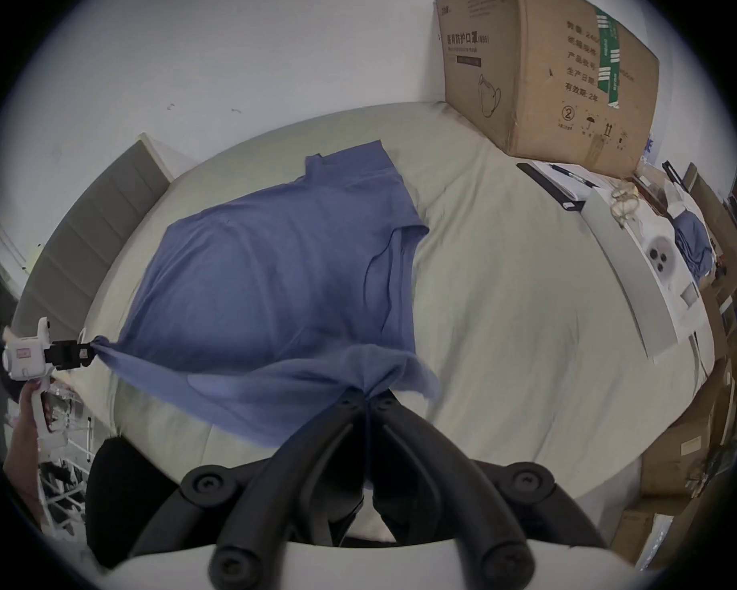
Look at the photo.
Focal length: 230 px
(1) How far is point (341, 120) from me, looking through this camera in mm?
Solution: Its depth is about 664mm.
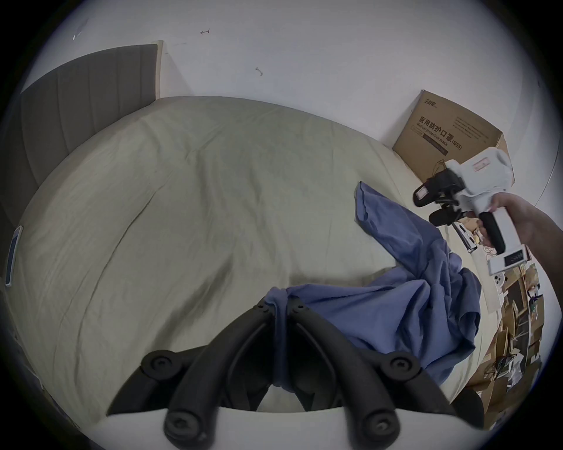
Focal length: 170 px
(2) How far is point (176, 150) from me, looking through this camera in mm?
Solution: Its depth is about 262mm.
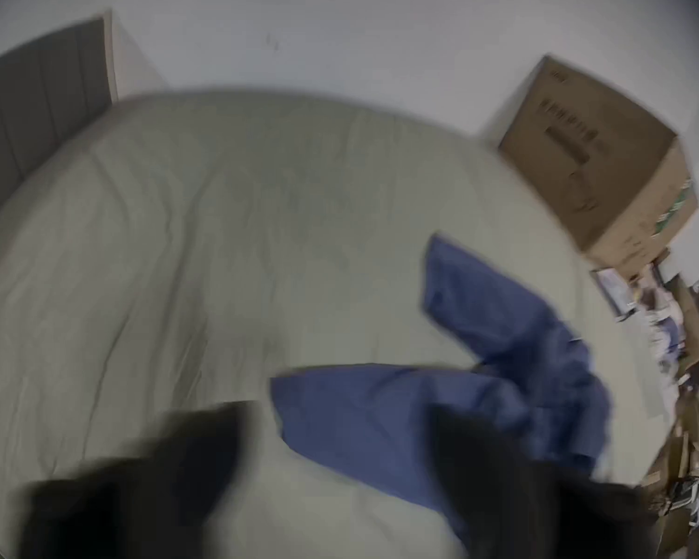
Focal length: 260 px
(3) How far is point (374, 347) from me, looking through this camera in mm?
Solution: Its depth is about 236mm.
